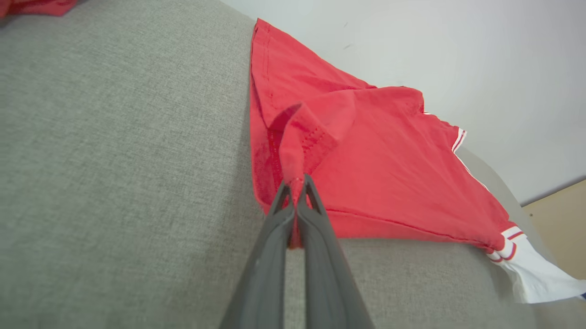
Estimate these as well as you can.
1. Distance of pixel (529, 61) relative to pixel (374, 56) (cm)?
I get 41.3 cm.
2. how far is it pixel (411, 247) to pixel (127, 304)
Answer in cm.
About 19.3 cm.
3. How far would I have to move to get from pixel (88, 297) to pixel (222, 158) in a straight line (cm)?
Best guess: 8.6 cm.
4. At what distance from the camera does pixel (529, 61) appear (cm)?
The camera is 53.7 cm from pixel (529, 61).
5. Which of pixel (88, 297) and pixel (374, 56) is the camera farther from?
Pixel (374, 56) is the more distant one.
6. Which of these two is further from the camera: pixel (246, 139), pixel (411, 247)?
Pixel (411, 247) lies farther out.
7. Of pixel (222, 158) and pixel (127, 304), which lies nearer to the camera?
That's pixel (127, 304).
